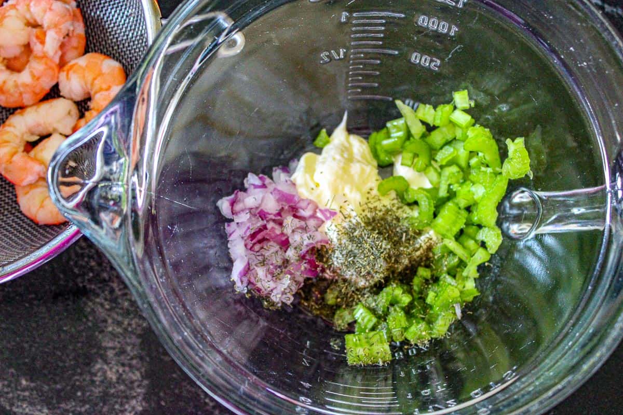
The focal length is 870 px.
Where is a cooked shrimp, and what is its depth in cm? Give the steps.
Location: (39, 189)
Edges: (37, 224), (46, 138)
Span in the image = sqrt((46 - 37)^2 + (224 - 138)^2) = 86 px
Actual span: about 3.5 cm
Distance from the camera = focal length * actual span / span in the image = 870 * 3.5 / 86 = 35.4 cm
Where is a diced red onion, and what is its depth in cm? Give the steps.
Location: (273, 235)
Edges: (273, 169), (278, 305)
Span in the image = sqrt((278 - 273)^2 + (305 - 169)^2) = 136 px
Actual span: about 5.3 cm
Distance from the camera = focal length * actual span / span in the image = 870 * 5.3 / 136 = 33.9 cm
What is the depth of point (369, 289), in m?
0.34
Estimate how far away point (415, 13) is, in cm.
32.2
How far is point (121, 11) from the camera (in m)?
0.35
